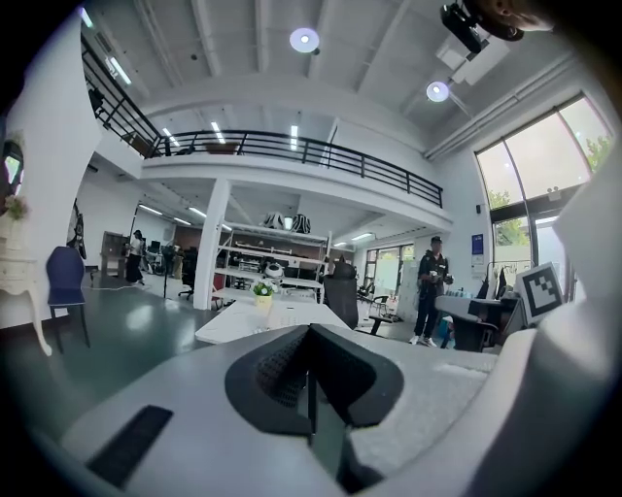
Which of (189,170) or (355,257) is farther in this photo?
(355,257)

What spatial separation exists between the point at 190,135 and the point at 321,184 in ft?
11.602

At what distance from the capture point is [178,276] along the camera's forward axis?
462.2 cm

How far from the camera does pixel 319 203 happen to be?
3365mm

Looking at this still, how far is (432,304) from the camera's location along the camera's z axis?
1.858 m

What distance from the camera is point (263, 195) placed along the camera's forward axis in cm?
341.7

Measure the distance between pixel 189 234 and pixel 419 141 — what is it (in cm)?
910.2

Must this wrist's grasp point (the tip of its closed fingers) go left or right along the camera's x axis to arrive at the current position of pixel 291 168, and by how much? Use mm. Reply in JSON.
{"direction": "left", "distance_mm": 312}

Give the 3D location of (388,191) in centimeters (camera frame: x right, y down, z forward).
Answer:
(156.3, -114.4, 256.5)

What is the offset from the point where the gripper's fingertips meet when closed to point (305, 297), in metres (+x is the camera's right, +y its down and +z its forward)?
(-0.072, 0.950, 2.862)

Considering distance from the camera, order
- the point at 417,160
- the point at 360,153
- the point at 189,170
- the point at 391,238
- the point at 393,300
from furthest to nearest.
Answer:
the point at 391,238 > the point at 393,300 > the point at 417,160 > the point at 360,153 > the point at 189,170

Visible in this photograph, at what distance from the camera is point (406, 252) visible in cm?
445.3

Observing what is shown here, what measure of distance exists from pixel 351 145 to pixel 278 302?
3.769 meters

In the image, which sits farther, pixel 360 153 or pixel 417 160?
pixel 417 160

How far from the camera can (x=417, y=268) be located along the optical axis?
3.427 metres

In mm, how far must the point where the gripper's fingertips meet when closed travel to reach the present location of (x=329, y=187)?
2673

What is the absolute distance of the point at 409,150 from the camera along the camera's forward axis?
3226 mm

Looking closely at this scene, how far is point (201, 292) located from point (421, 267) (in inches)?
143.04

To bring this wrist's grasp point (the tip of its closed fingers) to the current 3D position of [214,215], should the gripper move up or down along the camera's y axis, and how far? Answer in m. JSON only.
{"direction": "up", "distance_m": 0.643}

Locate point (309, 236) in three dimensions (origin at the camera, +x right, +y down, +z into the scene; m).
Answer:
(0.014, -0.230, 2.507)

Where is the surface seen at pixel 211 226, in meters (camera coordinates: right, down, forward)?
(-1.630, -0.387, 2.182)

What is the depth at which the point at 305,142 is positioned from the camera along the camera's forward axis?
2693 millimetres

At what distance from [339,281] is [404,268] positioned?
358.8 centimetres

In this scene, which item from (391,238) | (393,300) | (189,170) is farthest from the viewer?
(391,238)

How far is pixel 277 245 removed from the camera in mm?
6794

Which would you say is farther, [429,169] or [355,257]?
[355,257]

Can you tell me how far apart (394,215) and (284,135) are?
2.897m
